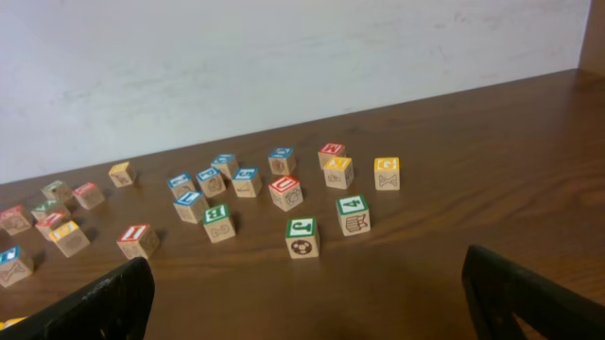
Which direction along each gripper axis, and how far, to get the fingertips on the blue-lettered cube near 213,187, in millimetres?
left by 128 mm / down by 140 mm / forward by 324 mm
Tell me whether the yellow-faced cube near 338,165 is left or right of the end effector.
right
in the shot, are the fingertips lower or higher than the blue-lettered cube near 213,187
lower
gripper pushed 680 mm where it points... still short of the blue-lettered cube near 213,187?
no
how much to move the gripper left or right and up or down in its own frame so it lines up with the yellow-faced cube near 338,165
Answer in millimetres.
right by 50 mm / down by 93 mm
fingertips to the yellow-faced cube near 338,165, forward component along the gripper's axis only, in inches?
11.7 in
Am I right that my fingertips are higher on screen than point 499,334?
yes
